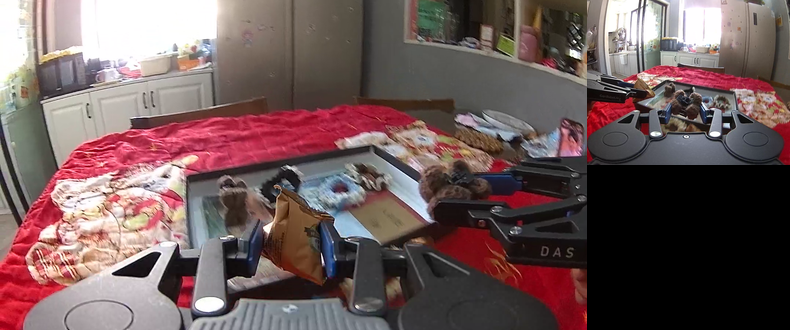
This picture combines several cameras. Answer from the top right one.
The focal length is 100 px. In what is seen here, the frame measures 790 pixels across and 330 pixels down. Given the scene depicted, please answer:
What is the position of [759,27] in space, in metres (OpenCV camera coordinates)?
(1.046, -0.785, 1.030)

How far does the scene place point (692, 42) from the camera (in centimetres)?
228.3

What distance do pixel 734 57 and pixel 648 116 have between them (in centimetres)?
150.3

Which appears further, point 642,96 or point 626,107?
point 626,107

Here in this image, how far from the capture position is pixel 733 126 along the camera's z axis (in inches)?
2.76

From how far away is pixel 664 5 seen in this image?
202.0 cm

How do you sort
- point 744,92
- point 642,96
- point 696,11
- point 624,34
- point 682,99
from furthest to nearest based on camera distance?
point 624,34 → point 696,11 → point 744,92 → point 642,96 → point 682,99

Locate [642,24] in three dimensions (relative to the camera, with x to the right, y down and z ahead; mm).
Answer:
(-921, -1151, 1606)

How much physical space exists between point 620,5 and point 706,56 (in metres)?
3.30

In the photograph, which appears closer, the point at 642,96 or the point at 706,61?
the point at 642,96

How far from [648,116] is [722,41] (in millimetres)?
1504

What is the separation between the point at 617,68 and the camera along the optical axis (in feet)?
9.51

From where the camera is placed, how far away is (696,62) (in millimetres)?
1971

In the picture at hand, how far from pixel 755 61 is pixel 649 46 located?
209.0cm

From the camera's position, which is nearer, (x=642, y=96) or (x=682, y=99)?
(x=682, y=99)

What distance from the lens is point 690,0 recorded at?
1.93m

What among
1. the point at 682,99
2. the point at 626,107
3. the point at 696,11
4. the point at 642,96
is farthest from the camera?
the point at 696,11

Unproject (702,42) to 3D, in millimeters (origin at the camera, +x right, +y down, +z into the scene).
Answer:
(316, -913, 2185)

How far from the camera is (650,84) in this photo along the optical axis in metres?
0.52

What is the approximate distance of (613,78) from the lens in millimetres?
191

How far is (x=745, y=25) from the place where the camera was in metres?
1.11

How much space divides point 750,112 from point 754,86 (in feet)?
0.96

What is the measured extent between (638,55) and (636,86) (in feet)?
6.23
